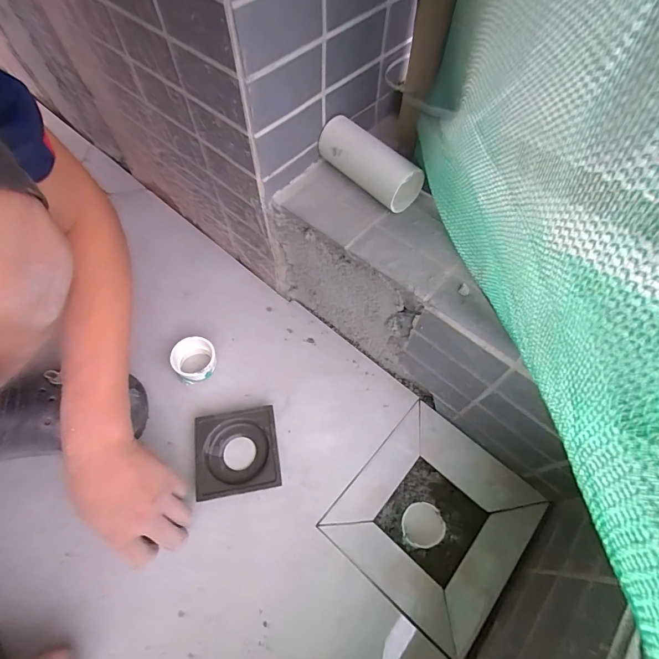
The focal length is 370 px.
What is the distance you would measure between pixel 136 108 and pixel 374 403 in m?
0.501

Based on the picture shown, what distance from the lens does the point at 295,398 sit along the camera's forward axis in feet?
1.675

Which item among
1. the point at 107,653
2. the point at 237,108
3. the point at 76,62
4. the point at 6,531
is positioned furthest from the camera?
the point at 76,62

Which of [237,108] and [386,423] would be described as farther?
[386,423]

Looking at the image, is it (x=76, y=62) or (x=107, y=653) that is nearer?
(x=107, y=653)

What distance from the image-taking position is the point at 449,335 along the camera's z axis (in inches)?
14.46

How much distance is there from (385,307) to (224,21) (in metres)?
0.291

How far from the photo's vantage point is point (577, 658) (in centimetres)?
26.3

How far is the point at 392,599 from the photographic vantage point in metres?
0.404

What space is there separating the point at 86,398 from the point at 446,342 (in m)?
0.352

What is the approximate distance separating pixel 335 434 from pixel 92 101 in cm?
63.8

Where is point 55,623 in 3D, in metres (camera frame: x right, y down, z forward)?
(-0.288, 0.309, 0.390)

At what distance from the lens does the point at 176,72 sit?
36.2cm

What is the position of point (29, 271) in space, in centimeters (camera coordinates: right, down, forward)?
(-15.0, -2.9, 18.5)

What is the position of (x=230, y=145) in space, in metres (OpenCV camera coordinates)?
(-0.103, -0.192, 0.386)

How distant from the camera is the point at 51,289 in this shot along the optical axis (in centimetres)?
20.4

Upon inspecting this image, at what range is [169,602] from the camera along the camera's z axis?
0.398m

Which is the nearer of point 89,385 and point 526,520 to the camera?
point 89,385

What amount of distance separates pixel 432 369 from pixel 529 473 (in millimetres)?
169

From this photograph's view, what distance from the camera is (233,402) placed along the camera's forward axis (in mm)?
507

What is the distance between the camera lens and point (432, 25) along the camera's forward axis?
366 mm

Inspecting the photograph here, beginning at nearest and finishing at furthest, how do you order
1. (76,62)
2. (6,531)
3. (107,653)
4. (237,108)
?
(237,108), (107,653), (6,531), (76,62)

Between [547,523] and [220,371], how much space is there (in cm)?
44.7
